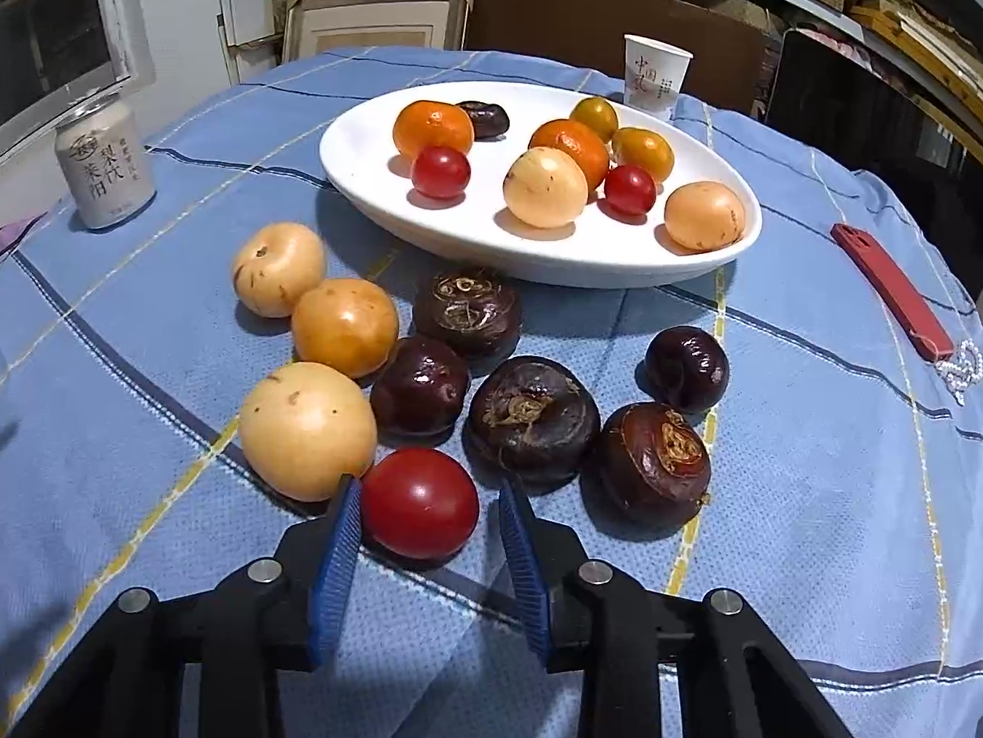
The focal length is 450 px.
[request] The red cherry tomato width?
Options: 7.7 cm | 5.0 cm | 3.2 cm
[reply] 3.2 cm
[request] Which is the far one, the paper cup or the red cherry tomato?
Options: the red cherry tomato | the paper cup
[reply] the paper cup
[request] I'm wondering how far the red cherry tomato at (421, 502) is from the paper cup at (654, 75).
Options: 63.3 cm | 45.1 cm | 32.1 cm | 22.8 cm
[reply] 45.1 cm
